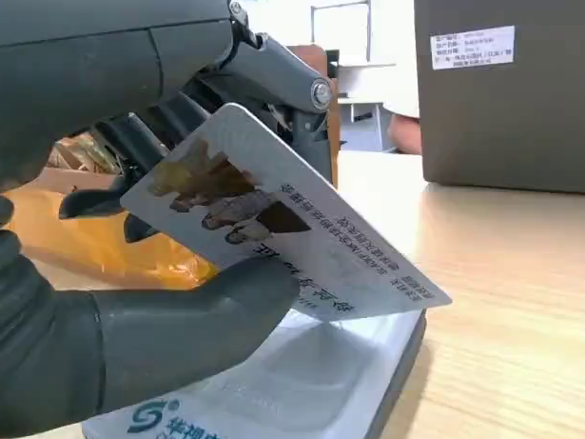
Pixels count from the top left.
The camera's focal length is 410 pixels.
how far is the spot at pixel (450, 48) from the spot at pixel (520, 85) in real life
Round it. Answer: 6 cm.
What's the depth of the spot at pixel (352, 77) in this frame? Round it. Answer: 264 cm.
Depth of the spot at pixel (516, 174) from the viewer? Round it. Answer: 37 cm.
